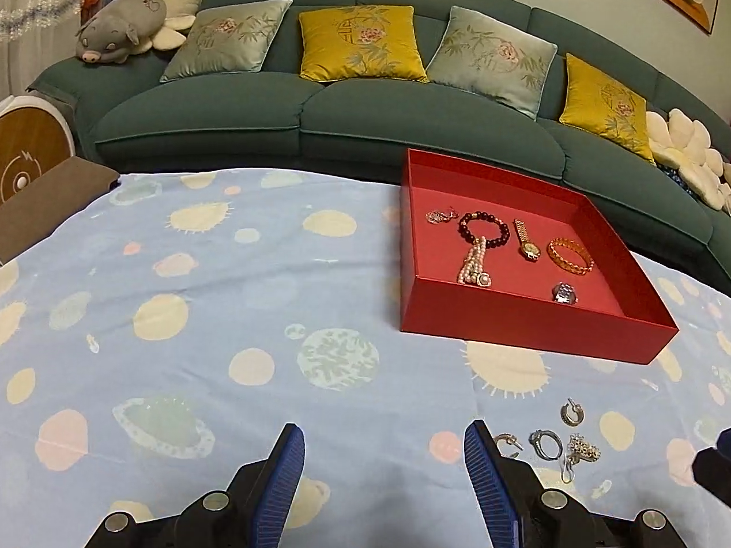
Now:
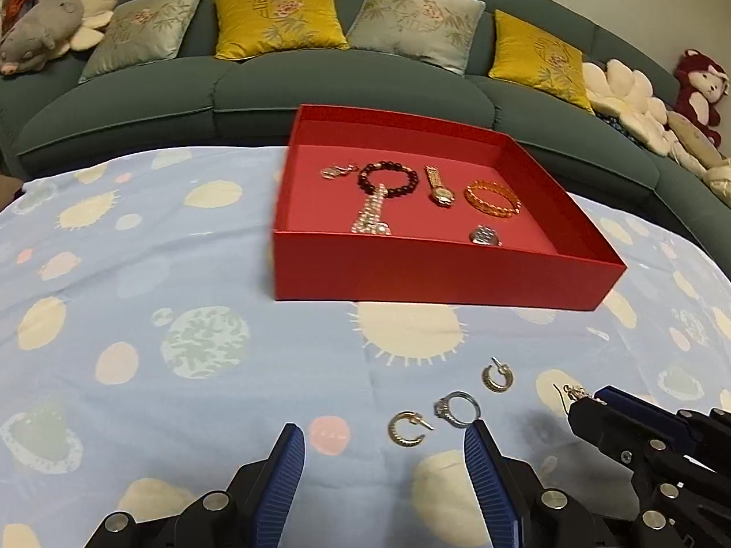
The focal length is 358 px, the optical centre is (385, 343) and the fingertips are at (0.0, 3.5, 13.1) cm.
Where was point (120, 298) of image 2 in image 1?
[250, 307]
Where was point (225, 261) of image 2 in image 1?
[349, 289]
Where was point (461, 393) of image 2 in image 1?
[548, 430]
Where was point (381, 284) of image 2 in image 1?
[485, 328]
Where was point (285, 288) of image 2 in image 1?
[409, 322]
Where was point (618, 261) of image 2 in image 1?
[672, 324]
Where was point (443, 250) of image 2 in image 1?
[534, 306]
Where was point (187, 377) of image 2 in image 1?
[323, 388]
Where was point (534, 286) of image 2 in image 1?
[603, 340]
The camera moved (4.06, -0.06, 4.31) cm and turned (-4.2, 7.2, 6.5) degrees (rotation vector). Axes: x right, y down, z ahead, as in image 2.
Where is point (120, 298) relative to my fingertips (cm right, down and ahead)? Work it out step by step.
In image 1: (250, 307)
Lens distortion: too large to triangulate
Depth by eye ≈ 18.2 cm
Right of the camera ≈ -17.0 cm
Down from the camera ≈ -2.9 cm
Offset = (right, down, depth) - fingertips = (-17.0, -2.9, 18.2) - (0.0, 3.5, 13.1) = (-17.0, -6.4, 5.1) cm
Would closing now pinch that exact spot? no
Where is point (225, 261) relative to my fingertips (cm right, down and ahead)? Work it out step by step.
In image 1: (349, 289)
Lens distortion: too large to triangulate
Depth by eye ≈ 21.4 cm
Right of the camera ≈ -10.5 cm
Down from the camera ≈ -5.3 cm
Offset = (right, down, depth) - fingertips = (-10.5, -5.3, 21.4) - (0.0, 3.5, 13.1) = (-10.5, -8.8, 8.3) cm
Would closing now pinch that exact spot? no
